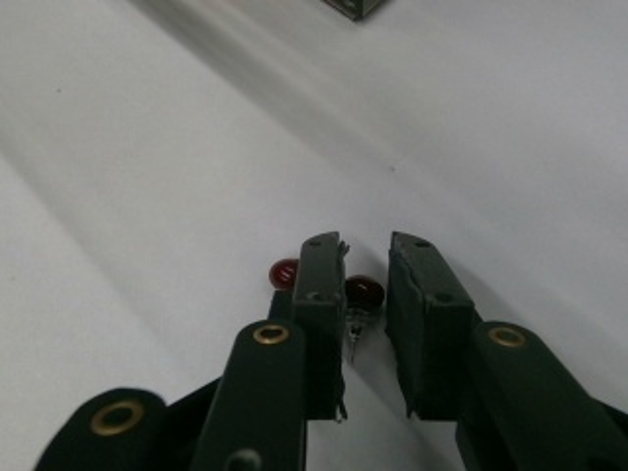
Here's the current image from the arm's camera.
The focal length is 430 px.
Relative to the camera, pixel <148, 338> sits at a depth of 11.5 centimeters.
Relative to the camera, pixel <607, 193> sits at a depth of 11.9 centimeters.
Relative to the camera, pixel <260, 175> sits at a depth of 12.9 centimeters.
